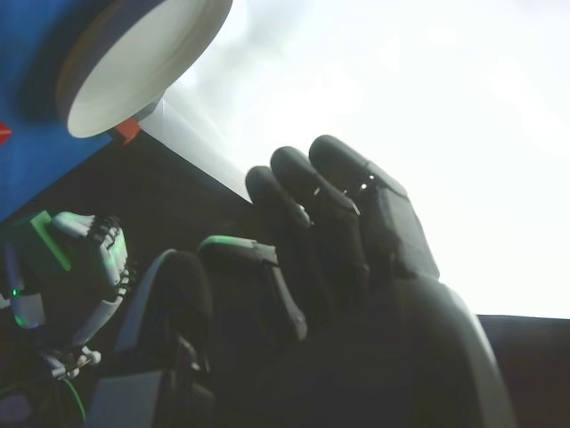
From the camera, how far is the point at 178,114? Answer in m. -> Approx. 0.529 m.
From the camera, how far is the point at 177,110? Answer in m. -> Approx. 0.523 m.
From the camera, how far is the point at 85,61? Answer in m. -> Approx. 0.178 m.
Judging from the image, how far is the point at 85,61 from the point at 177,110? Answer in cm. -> Approx. 37.2 cm.
